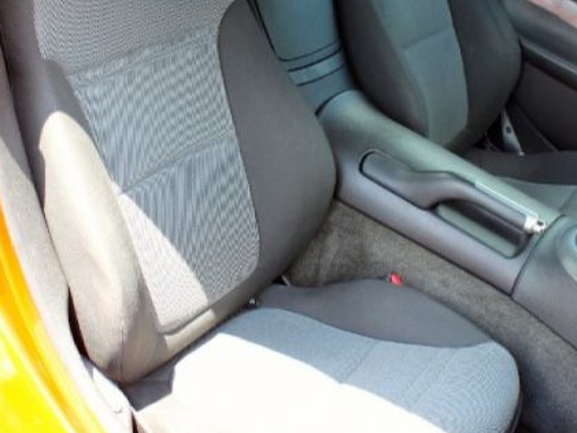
(1) How far does the camera sit from the seat cushion seen at (335, 415)?
Solution: 1.95 m.
(2) quick q: pixel (278, 307) farther from cam than pixel (13, 239)?
Solution: Yep.
(3) How much distance separates the camera from the parking brake handle seen at (444, 191)?
Solution: 2.20 m.
